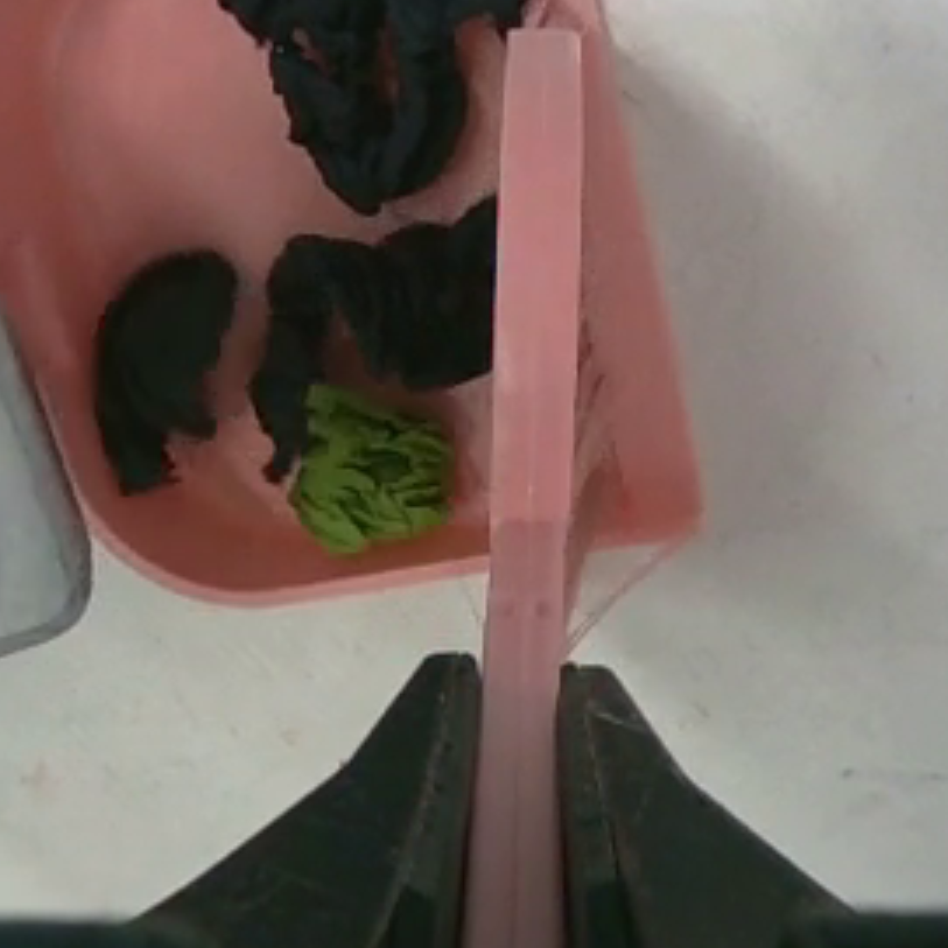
Prompt: Which side of the frame should the arm head for if it wants to avoid the pink dustpan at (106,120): left or right?
Response: right

Prompt: Someone sees this photo reflected in a mirror. Which half, left or right, should they look at to find the pink dustpan?
Response: right

